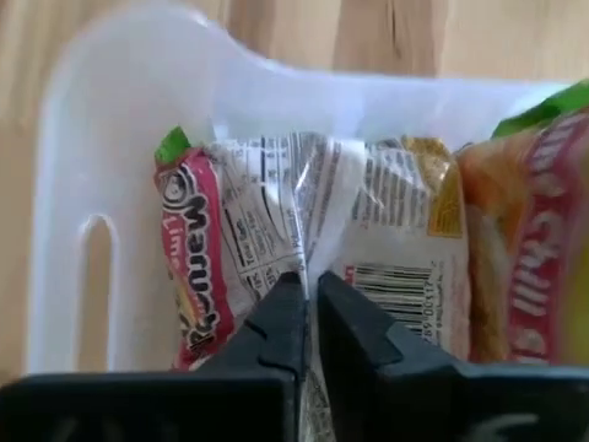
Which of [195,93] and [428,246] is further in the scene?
[195,93]

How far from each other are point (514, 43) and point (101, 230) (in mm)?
181

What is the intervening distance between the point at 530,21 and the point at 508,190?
10.1cm

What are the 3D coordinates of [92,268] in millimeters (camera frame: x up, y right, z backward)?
(-18, -77, -147)

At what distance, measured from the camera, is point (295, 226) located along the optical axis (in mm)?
113

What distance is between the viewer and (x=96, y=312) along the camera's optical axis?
0.479 feet

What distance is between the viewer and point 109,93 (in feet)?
0.50

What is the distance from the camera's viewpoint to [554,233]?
0.10 meters

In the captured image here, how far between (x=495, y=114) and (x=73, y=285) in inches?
7.00

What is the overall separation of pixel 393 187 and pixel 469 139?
0.06 m

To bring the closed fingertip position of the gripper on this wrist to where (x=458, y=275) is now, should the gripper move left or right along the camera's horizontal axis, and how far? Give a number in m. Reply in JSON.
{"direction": "right", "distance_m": 0.043}

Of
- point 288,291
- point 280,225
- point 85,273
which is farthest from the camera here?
point 85,273

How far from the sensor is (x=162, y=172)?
0.13 meters

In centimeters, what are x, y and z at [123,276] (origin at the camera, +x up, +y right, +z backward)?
(-2.1, -6.5, -14.8)

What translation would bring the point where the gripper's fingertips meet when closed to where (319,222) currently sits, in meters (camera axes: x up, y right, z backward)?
(0.018, 0.002, -0.006)

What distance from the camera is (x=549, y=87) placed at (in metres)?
0.17

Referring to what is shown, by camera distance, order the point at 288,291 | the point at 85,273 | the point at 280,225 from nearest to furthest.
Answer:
the point at 288,291
the point at 280,225
the point at 85,273

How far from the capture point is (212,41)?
0.514 ft

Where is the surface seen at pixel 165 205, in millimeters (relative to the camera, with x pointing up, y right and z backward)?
(5, -39, -119)

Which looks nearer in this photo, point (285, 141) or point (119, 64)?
point (285, 141)

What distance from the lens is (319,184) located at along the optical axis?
11.7cm

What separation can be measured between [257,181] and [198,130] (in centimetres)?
5.2

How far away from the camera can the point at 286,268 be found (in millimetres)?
111

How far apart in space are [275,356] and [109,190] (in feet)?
0.38

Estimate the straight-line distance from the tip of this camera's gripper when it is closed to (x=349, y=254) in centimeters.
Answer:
1.6

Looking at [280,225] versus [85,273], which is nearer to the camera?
[280,225]

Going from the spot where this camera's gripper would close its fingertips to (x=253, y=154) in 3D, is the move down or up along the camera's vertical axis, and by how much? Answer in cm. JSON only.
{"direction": "up", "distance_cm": 3.8}
